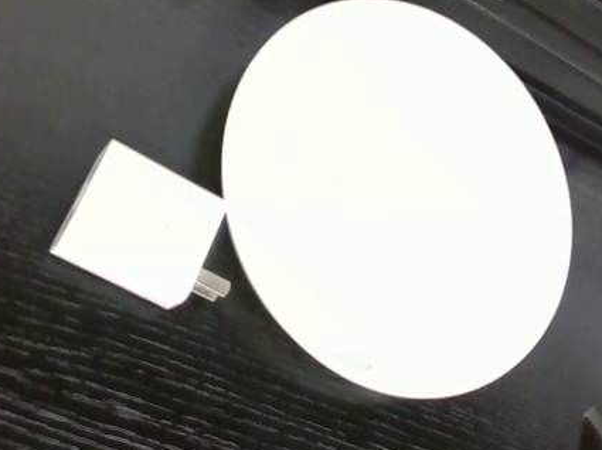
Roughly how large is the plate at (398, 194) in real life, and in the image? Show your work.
Actual size ≈ 19.2 cm
Edges: (397, 0), (397, 395)
Size in the image = 395 - 0 = 395 px
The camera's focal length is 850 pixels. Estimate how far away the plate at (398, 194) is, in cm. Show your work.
Distance from the camera = focal length × actual size / size in the image = 850 × 19.2 / 395 = 41.3 cm
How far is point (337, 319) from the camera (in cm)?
39.1
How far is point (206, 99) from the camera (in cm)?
39.3
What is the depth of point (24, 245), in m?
0.341
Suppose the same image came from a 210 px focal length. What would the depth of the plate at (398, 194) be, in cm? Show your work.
Distance from the camera = focal length × actual size / size in the image = 210 × 19.2 / 395 = 10.2 cm
